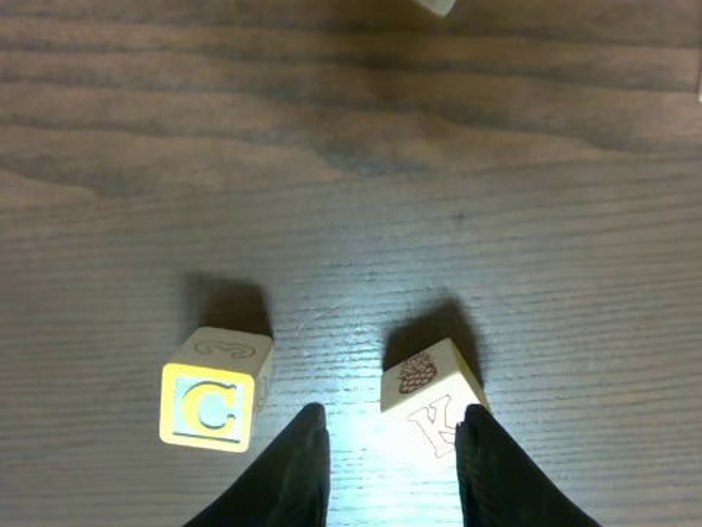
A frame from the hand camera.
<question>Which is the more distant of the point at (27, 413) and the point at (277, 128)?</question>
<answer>The point at (27, 413) is farther.</answer>
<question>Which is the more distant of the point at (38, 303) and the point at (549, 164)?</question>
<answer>The point at (38, 303) is farther.</answer>
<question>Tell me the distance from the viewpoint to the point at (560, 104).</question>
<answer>It's roughly 6.1 inches from the lens.</answer>
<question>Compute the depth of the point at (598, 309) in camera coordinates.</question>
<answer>About 6.8 inches from the camera.</answer>
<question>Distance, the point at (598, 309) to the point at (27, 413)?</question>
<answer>About 9.0 inches.</answer>
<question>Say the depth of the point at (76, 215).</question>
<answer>Roughly 6.9 inches from the viewpoint.</answer>
